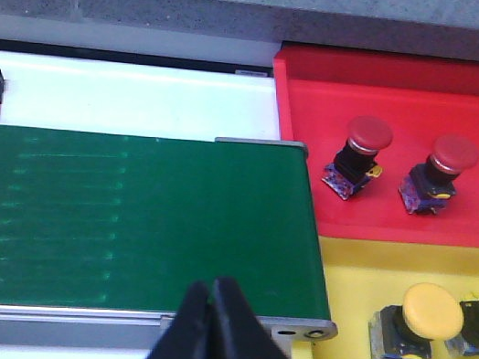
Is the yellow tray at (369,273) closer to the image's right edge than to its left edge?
yes

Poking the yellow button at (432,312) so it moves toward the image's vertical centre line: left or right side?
right

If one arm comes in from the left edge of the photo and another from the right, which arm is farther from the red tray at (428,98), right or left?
left

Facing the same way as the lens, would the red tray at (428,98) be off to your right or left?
right

